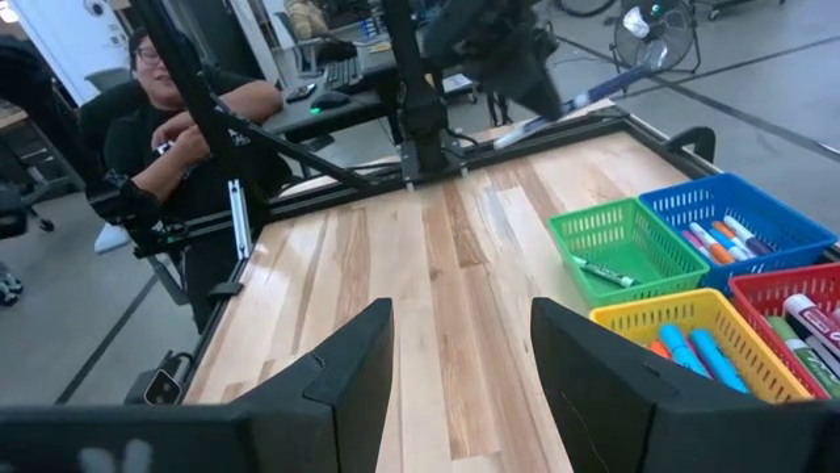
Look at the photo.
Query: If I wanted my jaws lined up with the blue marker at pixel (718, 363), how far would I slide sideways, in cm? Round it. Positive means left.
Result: -23
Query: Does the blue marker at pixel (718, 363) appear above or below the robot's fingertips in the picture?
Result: below
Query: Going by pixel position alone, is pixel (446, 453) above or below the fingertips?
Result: below
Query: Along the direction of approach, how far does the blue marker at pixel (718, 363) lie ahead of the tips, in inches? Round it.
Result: 8
